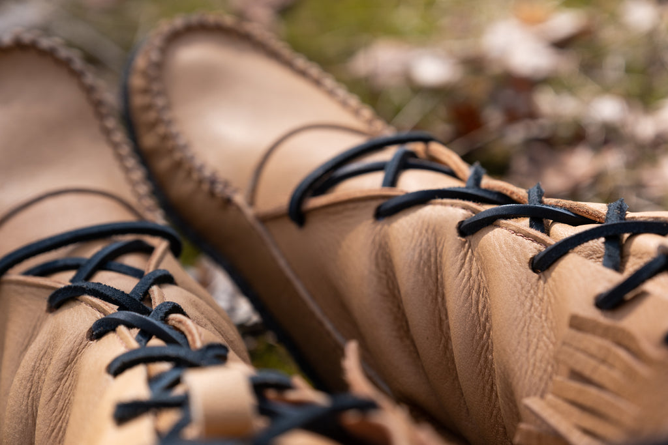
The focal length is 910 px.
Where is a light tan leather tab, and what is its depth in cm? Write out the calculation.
Pixel: (222, 401)
Opposite edges: (200, 369), (244, 436)
Size in the image = √((244 − 200)² + (436 − 369)²) = 80 px
True size ≈ 2.3 cm
Distance = focal length × true size / size in the image = 910 × 2.3 / 80 = 26.2 cm
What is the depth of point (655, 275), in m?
0.300
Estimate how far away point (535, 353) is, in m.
0.323
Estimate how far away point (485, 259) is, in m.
0.345
